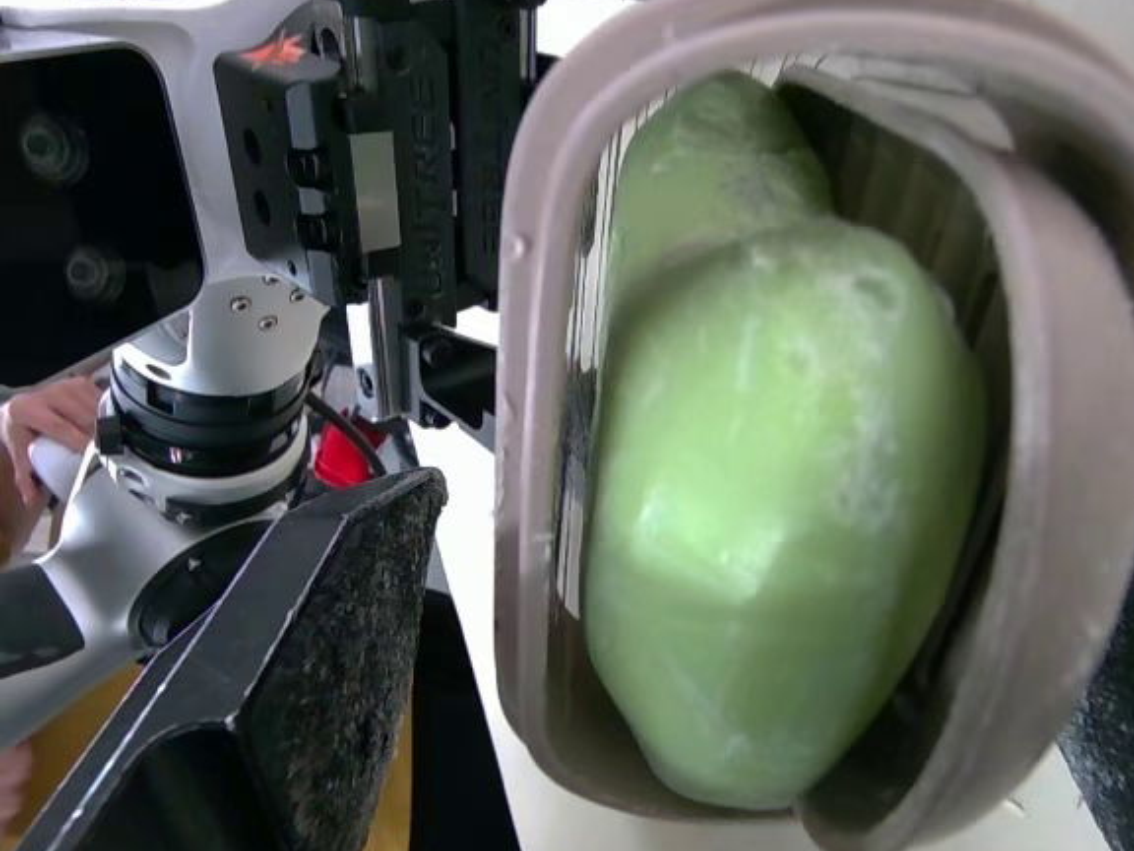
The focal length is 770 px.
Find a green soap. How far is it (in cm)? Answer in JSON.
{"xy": [778, 509], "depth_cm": 5.4}
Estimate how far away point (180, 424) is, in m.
0.25
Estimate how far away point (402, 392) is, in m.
0.14
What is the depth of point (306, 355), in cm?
25.1
